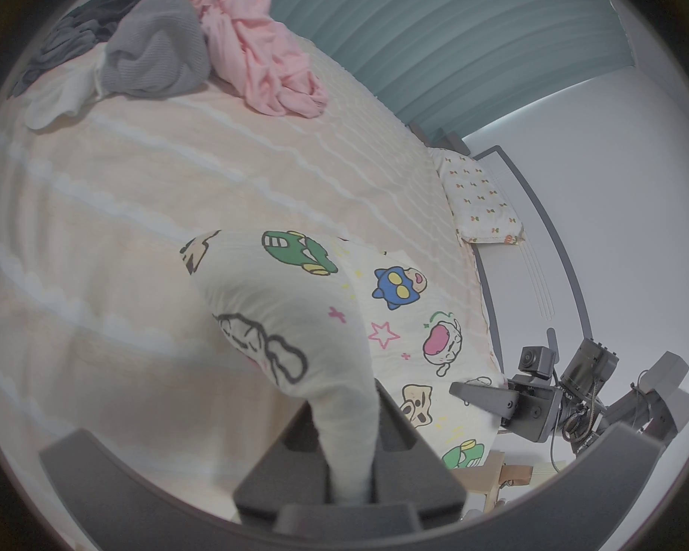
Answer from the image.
Query: What depth would a depth sensor at the camera report for point column 380, row 325?
Result: About 149 millimeters
Query: Give the 3D distance separating point column 357, row 99 and point column 483, row 143.
Result: About 1158 millimeters
Query: Which is the more distant of point column 525, row 243 and point column 483, row 143?
Result: Point column 483, row 143
Query: How far is point column 524, row 290 from where the picture was taken?
Result: About 694 millimeters
Query: Depth of point column 357, row 99 from the viewer?
Result: About 519 millimeters
Query: Checking: how far is point column 472, row 125 from my camera right now?
Result: About 1103 millimeters
Query: Along the viewing direction, how far away is point column 477, row 304?
Result: About 649 millimeters
Query: How distant is point column 477, row 304 from point column 472, row 125?
Result: About 1466 millimeters
